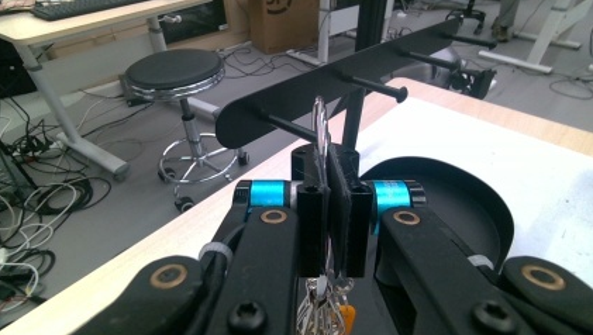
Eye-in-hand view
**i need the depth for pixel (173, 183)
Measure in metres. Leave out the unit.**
1.30

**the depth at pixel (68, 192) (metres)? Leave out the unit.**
1.26

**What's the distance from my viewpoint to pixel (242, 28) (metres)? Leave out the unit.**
2.58

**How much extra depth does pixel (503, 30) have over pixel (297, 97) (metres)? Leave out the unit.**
2.49

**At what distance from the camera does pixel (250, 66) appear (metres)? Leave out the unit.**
2.27

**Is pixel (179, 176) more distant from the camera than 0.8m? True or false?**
true

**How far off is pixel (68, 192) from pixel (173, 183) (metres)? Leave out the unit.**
0.43

